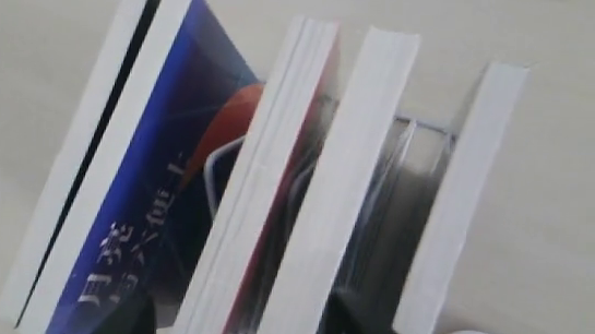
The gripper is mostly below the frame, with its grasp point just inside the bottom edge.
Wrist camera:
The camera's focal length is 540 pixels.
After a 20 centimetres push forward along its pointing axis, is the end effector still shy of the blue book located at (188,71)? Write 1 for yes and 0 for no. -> 0
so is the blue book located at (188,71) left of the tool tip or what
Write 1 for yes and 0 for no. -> 1
